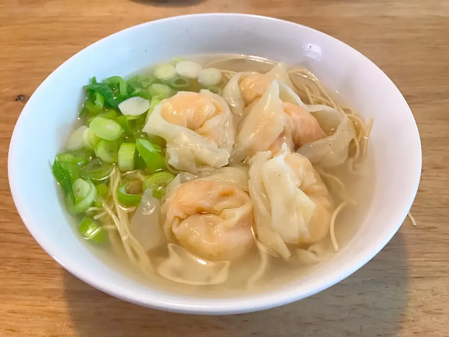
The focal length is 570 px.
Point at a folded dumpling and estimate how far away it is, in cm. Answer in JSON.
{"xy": [287, 200], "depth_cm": 24.0}
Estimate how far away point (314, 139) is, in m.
0.278
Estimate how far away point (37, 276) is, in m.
0.245
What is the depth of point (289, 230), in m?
0.240
